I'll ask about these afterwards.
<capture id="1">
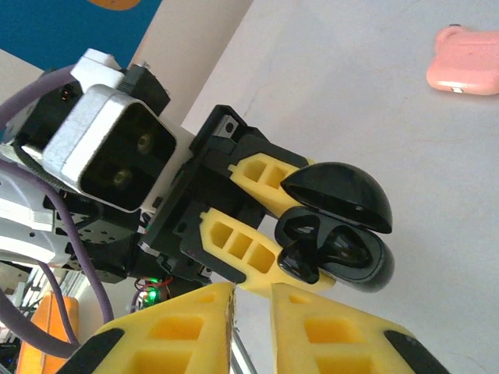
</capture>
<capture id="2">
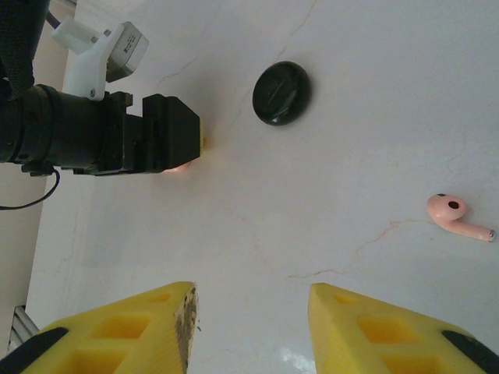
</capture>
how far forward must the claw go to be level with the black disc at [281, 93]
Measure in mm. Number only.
167
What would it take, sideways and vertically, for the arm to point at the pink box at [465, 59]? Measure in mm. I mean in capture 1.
152 to the right; 56 up
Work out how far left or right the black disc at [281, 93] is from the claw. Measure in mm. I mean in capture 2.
22 to the right
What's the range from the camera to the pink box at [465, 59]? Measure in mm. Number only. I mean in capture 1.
216
